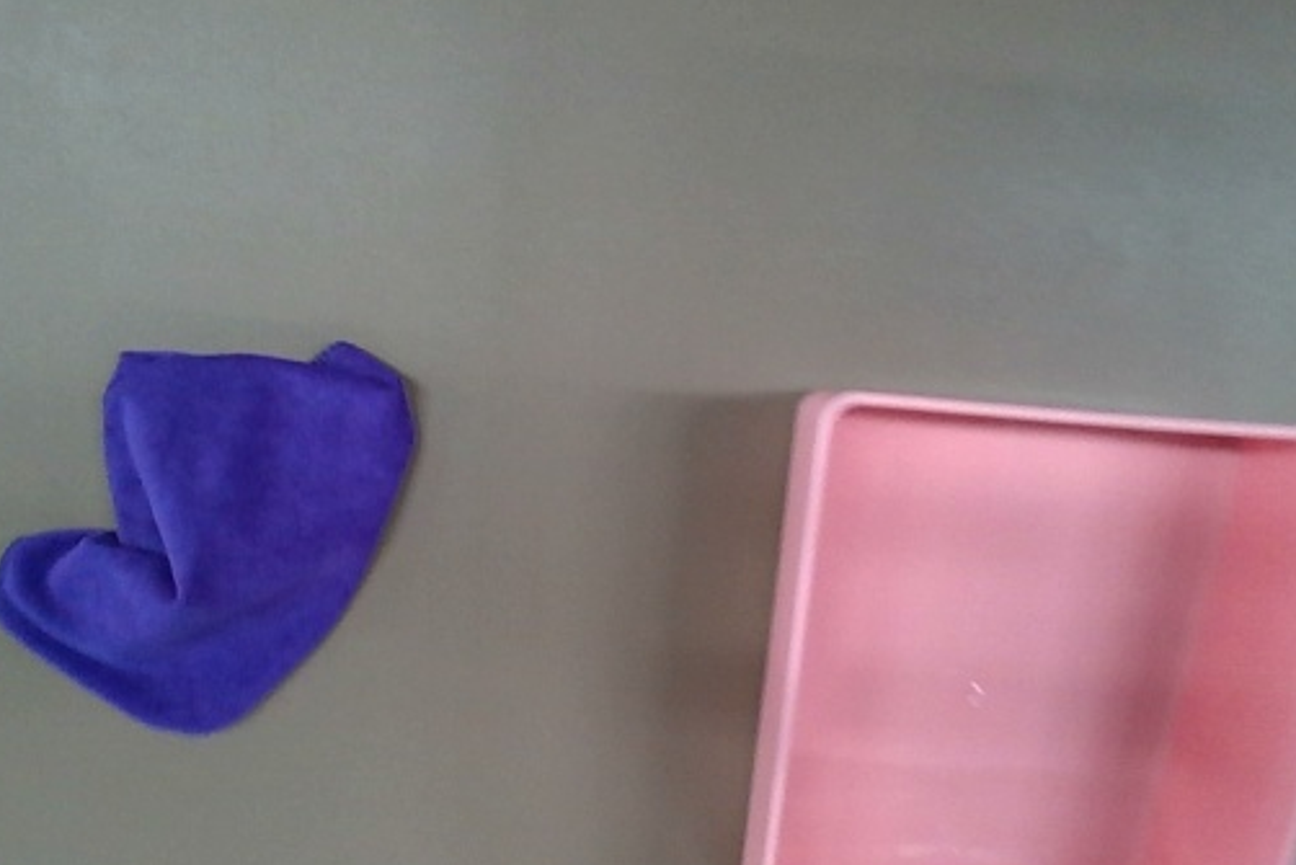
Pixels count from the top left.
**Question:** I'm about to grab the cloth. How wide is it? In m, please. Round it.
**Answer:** I'd put it at 0.13 m.

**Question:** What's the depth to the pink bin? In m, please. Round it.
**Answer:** The pink bin sits about 0.51 m away.

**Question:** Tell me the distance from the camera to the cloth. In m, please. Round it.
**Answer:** 0.46 m or so.

